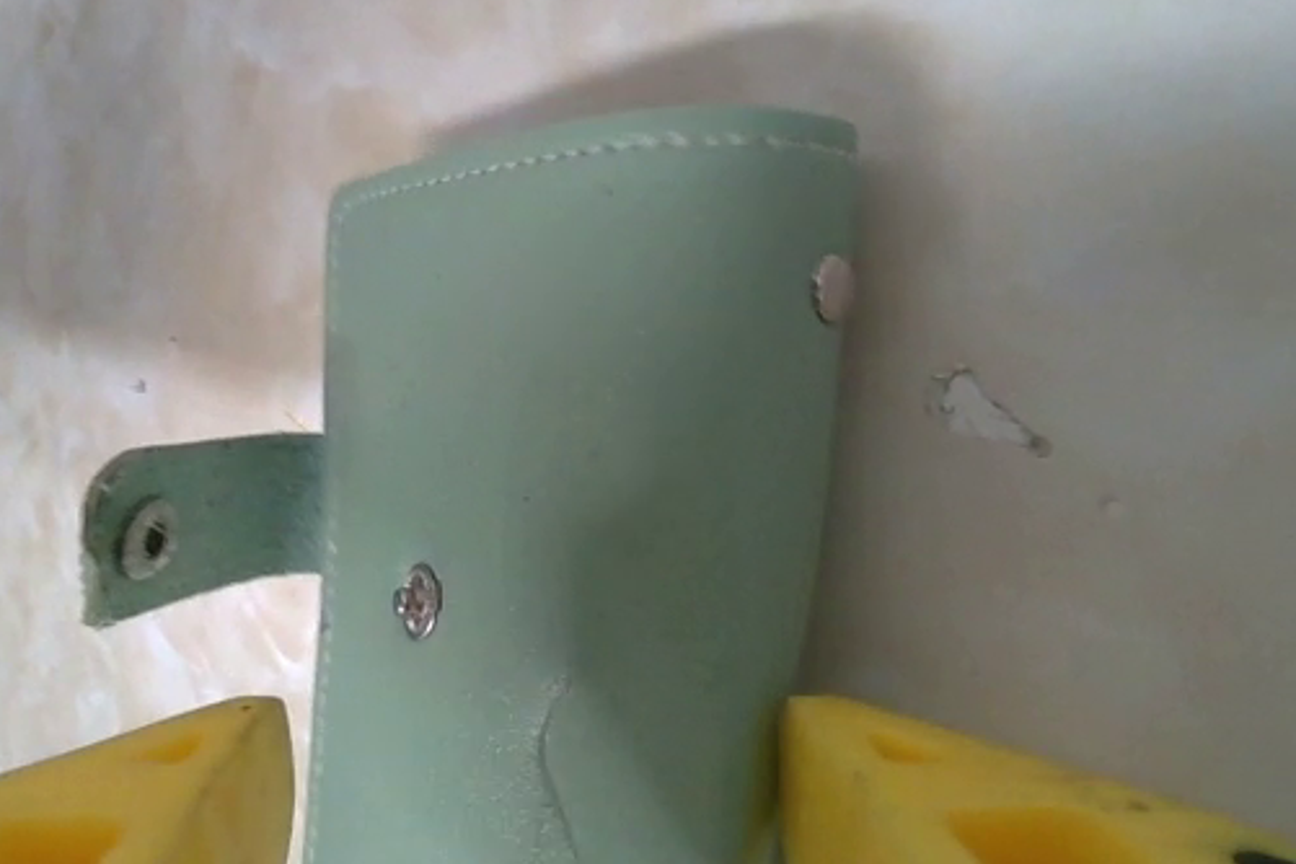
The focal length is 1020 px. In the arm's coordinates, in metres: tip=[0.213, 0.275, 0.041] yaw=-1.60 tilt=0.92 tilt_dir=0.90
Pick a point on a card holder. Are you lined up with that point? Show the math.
Card holder: at (583, 510)
Spot straight below the gripper: (581, 732)
Offset right in the image: about -0.001 m
Offset up in the image: about 0.022 m
Image right, in the arm's axes = (cos(yaw), sin(yaw)) = (cos(-1.60), sin(-1.60)) = (-0.029, -1.000)
Image up, in the arm's axes = (-sin(yaw), cos(yaw)) = (1.000, -0.029)
Move = offset right * image right + offset up * image up = -0.001 * (-0.029, -1.000) + 0.022 * (1.000, -0.029) = (0.022, 0.000) m
Target = tip + move = (0.213, 0.275) + (0.022, 0.000) = (0.235, 0.275) m
Distance to move = sqrt(0.022^2 + 0.000^2) = 0.022 m
Lined up (within 0.02 m)? 0.022 >= 0.02, so no
